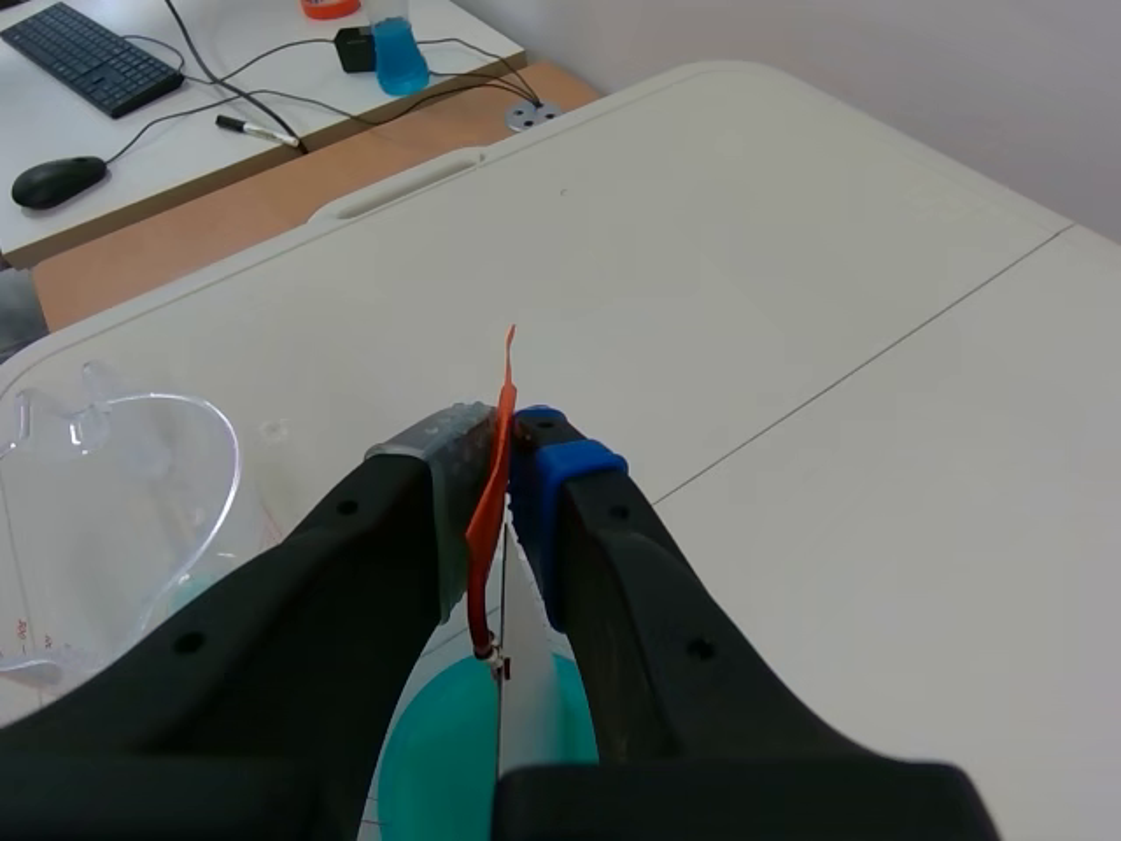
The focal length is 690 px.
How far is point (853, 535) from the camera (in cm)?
27.2
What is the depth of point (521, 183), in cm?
41.8
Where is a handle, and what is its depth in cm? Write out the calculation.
Location: (359, 202)
Endpoints: (315, 222), (482, 151)
Span in pixels = √((482 - 315)² + (222 - 151)²) = 181 px
Physical span ≈ 11.8 cm
Distance = focal length · physical span / span in pixels = 690 · 11.8 / 181 = 45.0 cm
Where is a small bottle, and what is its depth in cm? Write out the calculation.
Location: (403, 69)
Endpoints: (374, 49), (416, 43)
Span in pixels = √((416 - 374)² + (49 - 43)²) = 42 px
Physical span ≈ 5.3 cm
Distance = focal length · physical span / span in pixels = 690 · 5.3 / 42 = 87.1 cm
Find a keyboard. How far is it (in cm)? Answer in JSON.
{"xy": [88, 56], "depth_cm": 97.3}
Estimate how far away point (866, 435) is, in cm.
29.9
